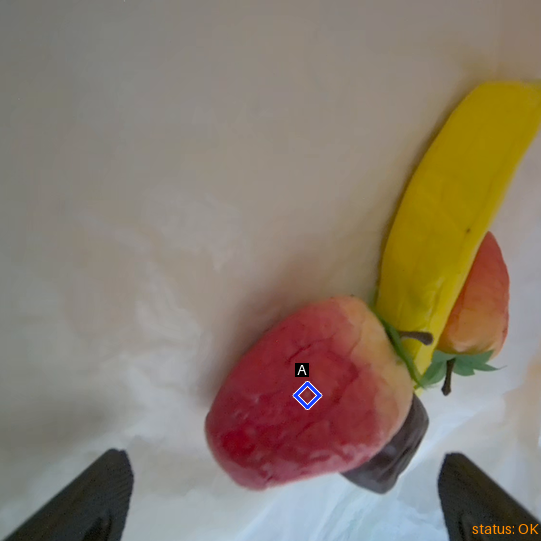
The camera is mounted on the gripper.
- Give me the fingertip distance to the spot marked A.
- Roughly 21 millimetres.
